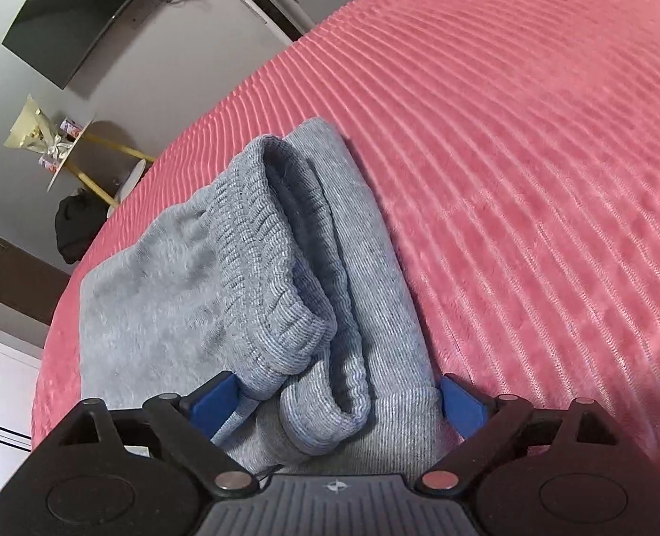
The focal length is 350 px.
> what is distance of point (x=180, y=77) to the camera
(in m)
Roughly 1.506 m.
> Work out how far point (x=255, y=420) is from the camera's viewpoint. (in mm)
Point (x=255, y=420) sits about 147 mm away.
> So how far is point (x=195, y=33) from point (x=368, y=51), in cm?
153.2 cm or so.
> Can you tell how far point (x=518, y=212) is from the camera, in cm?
Close to 16.8 cm.
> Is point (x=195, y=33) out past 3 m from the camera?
no
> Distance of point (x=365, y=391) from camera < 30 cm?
yes
